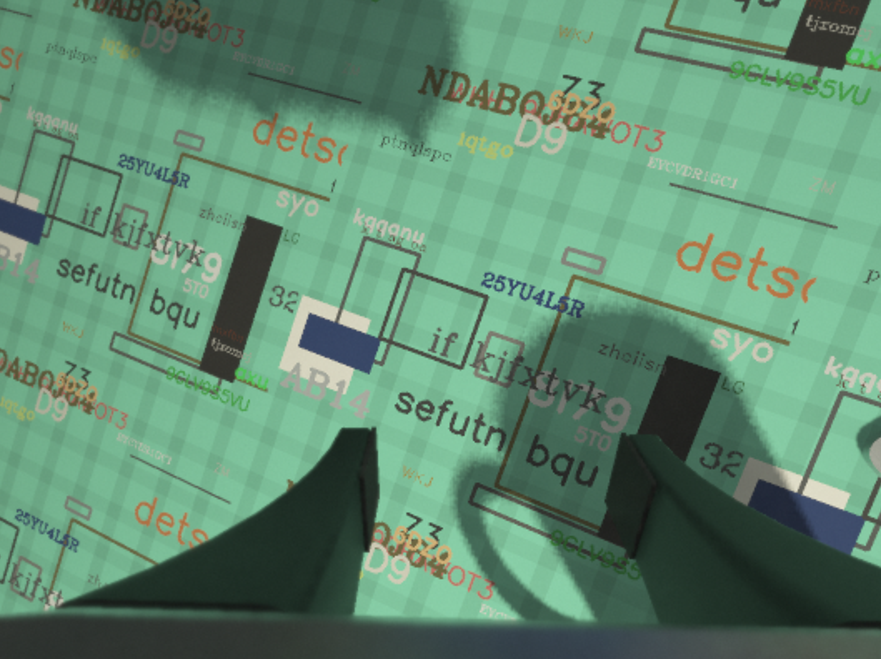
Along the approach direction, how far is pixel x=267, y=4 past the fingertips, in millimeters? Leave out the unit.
183
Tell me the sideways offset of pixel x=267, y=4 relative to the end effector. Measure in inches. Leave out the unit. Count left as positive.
3.7
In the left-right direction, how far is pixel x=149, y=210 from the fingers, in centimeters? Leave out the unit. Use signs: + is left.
15.6
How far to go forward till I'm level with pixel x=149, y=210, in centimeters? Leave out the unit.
15.4
